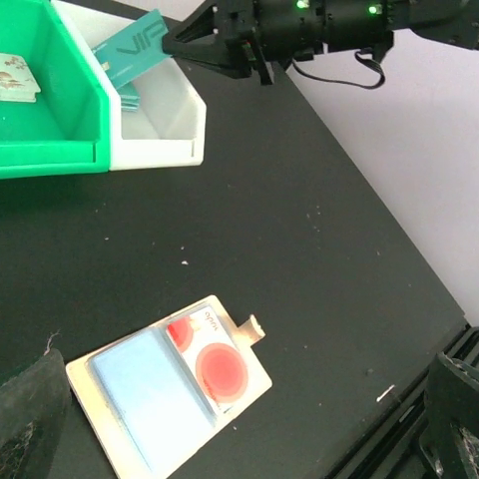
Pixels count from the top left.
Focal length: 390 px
To move the green bin near (x=39, y=132) toward the frame edge it is already nearest, should the wrist yaw left or right? Right.
From the camera's view, if the gripper moved a little leftward, would the space between it and the teal credit card near (x=132, y=52) get larger or smaller? Smaller.
